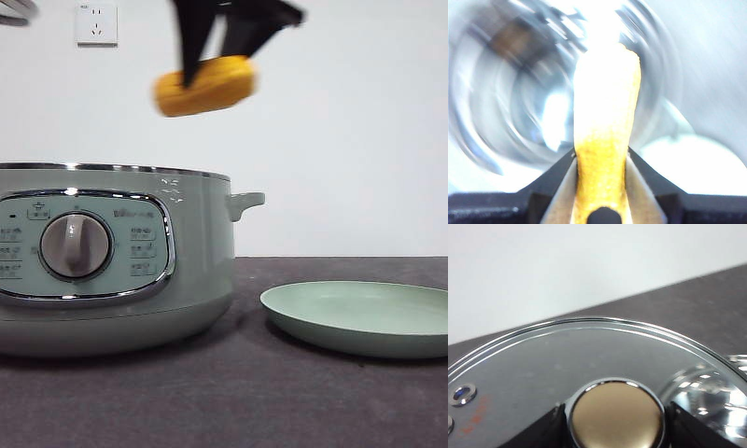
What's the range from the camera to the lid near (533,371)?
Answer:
From the lens, the lid near (533,371) is about 19cm away.
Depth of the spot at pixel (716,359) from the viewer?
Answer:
The distance from the camera to the spot at pixel (716,359) is 19cm.
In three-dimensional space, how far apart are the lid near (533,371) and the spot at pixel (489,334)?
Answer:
Between the lid near (533,371) and the spot at pixel (489,334), the distance is 72cm.
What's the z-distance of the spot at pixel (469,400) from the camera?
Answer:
The estimated depth of the spot at pixel (469,400) from the camera is 18cm.
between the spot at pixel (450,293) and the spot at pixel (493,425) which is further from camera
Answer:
From the camera's viewpoint, the farther of the spot at pixel (450,293) and the spot at pixel (493,425) is the spot at pixel (450,293).
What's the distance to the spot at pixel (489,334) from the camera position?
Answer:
Looking through the camera, the spot at pixel (489,334) is about 86cm away.
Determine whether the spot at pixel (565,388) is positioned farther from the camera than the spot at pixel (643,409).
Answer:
yes
